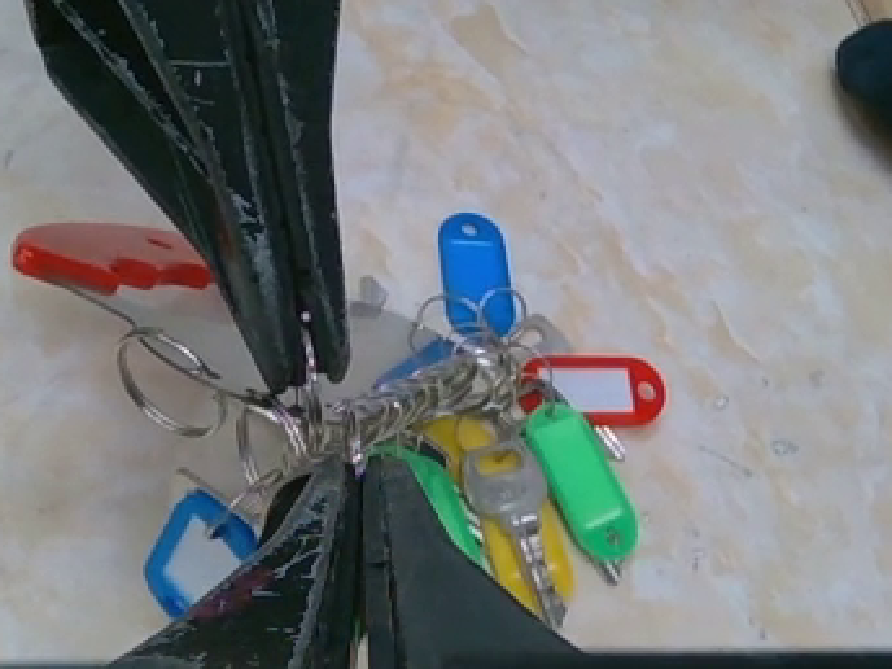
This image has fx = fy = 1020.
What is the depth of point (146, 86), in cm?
16.0
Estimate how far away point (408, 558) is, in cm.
10.4
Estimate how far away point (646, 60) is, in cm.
42.2
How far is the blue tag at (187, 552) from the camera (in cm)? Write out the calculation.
Actual span: about 2.5 cm
Endpoints: (150, 587), (229, 515)
Apparent span = sqrt((229 - 150)^2 + (587 - 515)^2) = 107 px
Depth = focal length * actual span / apparent span = 1020 * 2.5 / 107 = 23.8 cm
